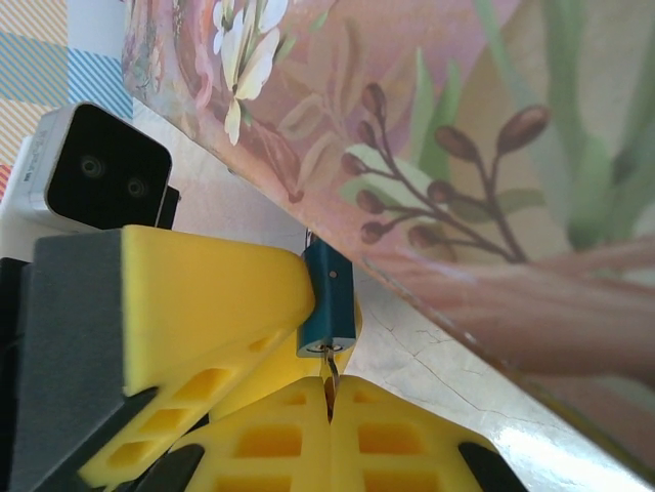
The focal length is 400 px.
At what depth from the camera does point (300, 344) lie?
3.72 inches

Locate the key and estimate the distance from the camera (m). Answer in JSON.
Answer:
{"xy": [328, 370], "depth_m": 0.092}

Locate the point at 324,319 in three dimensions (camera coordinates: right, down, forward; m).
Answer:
(0.000, 0.016, 0.087)

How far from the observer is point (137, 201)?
6.06 inches

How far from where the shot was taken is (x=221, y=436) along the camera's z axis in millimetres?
66

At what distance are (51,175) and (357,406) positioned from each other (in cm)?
11.9

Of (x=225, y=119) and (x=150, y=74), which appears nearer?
(x=225, y=119)

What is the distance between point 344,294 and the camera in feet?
0.296

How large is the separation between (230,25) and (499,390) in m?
0.128

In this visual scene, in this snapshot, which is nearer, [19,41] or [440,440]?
[440,440]

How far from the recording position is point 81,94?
58.7cm

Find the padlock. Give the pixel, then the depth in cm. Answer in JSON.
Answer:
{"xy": [330, 301], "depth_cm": 8.8}

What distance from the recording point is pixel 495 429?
0.424 feet

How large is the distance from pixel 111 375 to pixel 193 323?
1.6 centimetres

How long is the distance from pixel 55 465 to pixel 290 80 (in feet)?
0.256

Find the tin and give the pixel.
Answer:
(491, 154)

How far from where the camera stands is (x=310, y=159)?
0.065 meters

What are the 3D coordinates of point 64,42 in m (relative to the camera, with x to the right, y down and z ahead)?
(-0.370, -0.294, 0.572)

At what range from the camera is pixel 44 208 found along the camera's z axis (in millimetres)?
127

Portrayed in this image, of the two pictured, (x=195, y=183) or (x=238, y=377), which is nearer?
(x=238, y=377)
